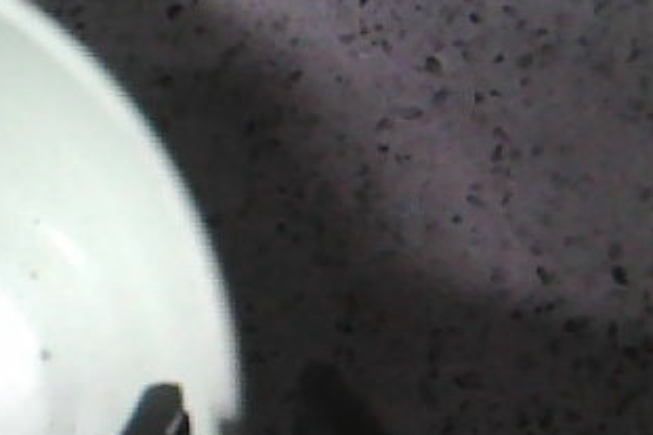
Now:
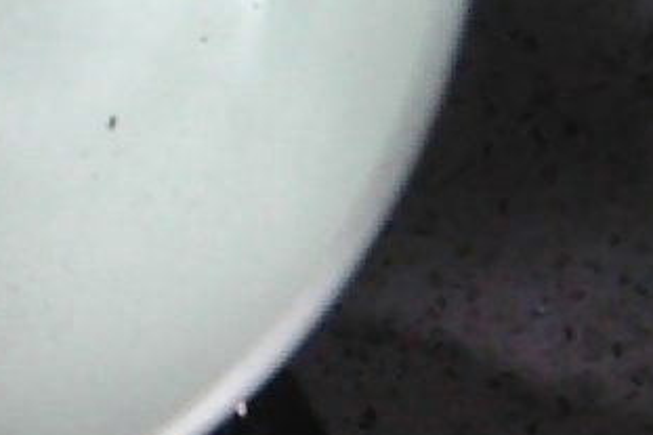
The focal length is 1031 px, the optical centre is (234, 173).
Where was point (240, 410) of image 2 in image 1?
on the gripper
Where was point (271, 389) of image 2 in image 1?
on the gripper
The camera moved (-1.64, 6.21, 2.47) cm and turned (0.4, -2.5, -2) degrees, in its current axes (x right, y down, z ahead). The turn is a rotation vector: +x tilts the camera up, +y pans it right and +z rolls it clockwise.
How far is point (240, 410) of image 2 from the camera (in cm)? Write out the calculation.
Same point in image 1: it moves with the camera, so can't triangulate
Depth by eye ≈ 10.0 cm
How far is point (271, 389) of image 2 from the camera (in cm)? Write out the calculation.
Same point in image 1: it moves with the camera, so can't triangulate
Depth by eye ≈ 10.7 cm
